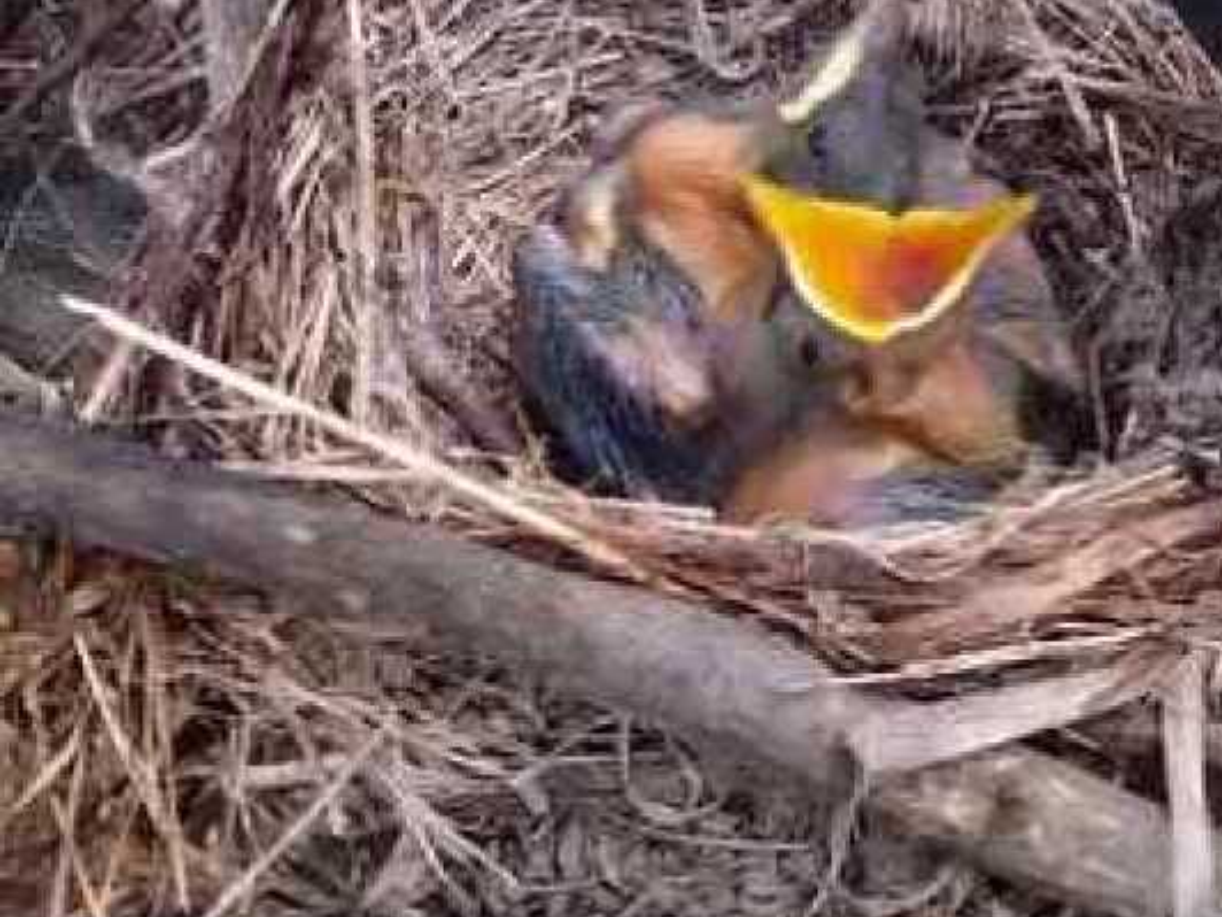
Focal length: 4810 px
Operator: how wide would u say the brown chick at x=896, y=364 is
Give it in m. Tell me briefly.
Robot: The brown chick at x=896, y=364: about 0.038 m.
